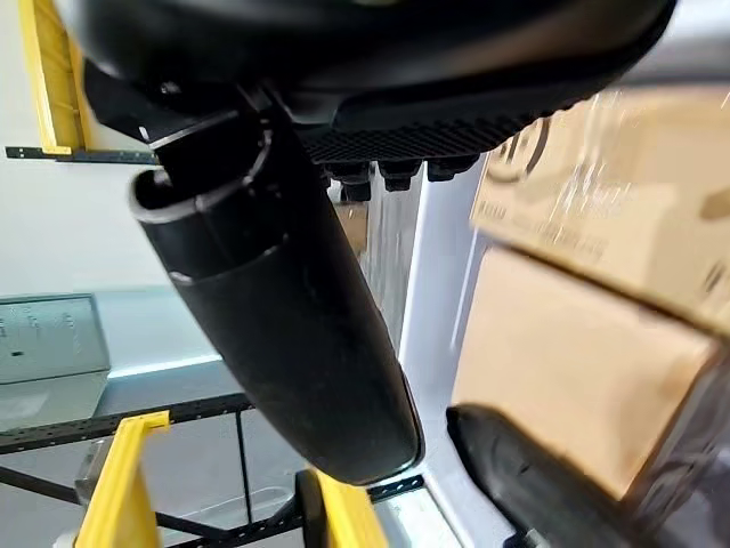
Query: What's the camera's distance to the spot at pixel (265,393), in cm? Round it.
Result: 6 centimeters
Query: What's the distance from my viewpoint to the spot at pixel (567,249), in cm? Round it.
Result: 30 centimeters
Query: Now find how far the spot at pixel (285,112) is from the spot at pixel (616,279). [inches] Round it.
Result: 12 inches
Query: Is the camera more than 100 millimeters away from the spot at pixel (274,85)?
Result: no
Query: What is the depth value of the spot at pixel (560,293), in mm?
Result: 328 millimeters
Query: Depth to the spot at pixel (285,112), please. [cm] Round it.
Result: 5 centimeters
